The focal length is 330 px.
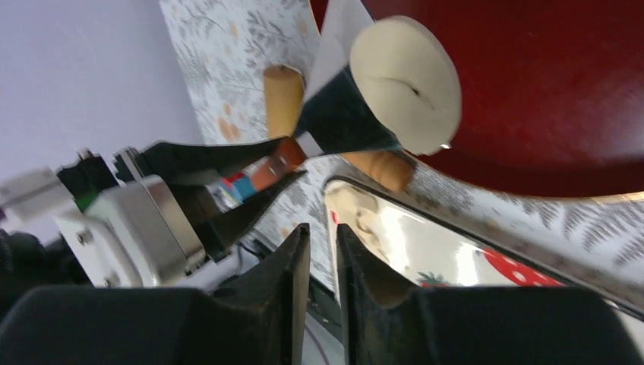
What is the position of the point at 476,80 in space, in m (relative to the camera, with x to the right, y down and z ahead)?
(0.100, -0.070, 0.216)

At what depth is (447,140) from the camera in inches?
5.18

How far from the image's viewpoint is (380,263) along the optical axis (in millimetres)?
94

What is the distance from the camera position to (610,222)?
0.651 ft

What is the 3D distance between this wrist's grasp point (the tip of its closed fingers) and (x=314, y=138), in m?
0.089

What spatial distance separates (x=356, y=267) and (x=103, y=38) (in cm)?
68.9

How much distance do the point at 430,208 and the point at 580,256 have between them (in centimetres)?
11.6

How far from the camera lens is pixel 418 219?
1.039 ft

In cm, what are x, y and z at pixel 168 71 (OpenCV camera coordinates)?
(-31.9, -23.4, 66.7)

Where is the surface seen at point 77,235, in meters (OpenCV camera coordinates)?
(-0.099, 0.020, 0.131)

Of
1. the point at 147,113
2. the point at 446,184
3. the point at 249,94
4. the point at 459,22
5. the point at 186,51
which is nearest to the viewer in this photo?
the point at 459,22

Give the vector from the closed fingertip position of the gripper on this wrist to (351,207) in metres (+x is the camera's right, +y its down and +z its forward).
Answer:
(0.031, 0.005, 0.226)

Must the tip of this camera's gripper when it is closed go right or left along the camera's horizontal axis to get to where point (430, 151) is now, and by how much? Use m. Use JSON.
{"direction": "right", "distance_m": 0.046}

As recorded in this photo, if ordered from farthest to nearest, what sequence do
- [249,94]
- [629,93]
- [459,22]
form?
[249,94] > [459,22] > [629,93]

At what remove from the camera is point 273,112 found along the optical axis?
1.168 ft

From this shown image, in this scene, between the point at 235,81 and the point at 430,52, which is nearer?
the point at 430,52

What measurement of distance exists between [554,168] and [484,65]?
7.8cm

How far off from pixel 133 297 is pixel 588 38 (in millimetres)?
220

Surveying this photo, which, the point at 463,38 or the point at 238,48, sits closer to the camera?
the point at 463,38

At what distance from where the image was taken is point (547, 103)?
0.191 m

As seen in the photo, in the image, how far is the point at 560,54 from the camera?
177 mm

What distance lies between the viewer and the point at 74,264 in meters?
0.185

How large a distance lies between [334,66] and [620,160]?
0.163 metres

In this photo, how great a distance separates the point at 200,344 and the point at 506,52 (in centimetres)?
22.4

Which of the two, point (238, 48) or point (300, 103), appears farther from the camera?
point (238, 48)

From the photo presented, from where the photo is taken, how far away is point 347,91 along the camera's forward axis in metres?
0.165

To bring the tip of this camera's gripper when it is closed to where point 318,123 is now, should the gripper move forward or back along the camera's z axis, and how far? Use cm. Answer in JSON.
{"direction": "forward", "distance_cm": 5.9}
